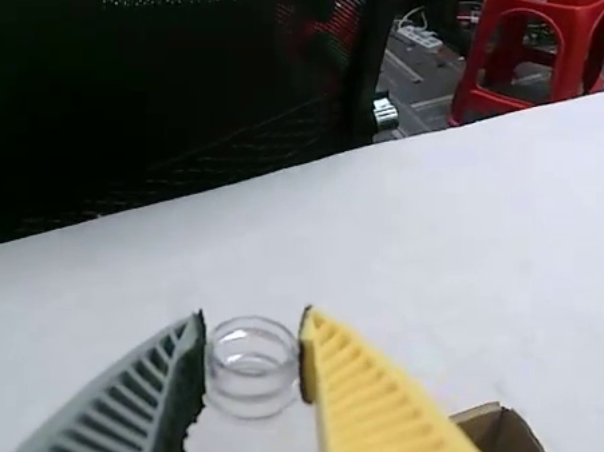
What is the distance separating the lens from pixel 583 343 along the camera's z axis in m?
0.357

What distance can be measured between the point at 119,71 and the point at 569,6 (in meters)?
1.361

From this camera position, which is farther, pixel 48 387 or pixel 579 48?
pixel 579 48

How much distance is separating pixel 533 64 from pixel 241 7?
1.642m

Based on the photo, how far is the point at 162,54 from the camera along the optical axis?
0.505m

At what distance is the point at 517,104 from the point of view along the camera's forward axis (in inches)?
65.51

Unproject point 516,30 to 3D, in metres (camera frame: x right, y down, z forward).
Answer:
(0.608, -0.560, 1.775)

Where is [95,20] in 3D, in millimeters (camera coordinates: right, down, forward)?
(-159, -159, 454)

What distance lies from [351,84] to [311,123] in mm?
60

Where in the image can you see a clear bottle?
(253, 367)

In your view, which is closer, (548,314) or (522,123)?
(548,314)

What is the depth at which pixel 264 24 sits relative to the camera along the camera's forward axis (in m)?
0.521

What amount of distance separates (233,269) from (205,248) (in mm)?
29

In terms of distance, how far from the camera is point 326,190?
17.98 inches

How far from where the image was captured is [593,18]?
1.558m

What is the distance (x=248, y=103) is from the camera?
59.2cm

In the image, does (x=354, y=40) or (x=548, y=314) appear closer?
(x=548, y=314)

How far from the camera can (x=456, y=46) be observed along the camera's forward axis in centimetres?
213.1
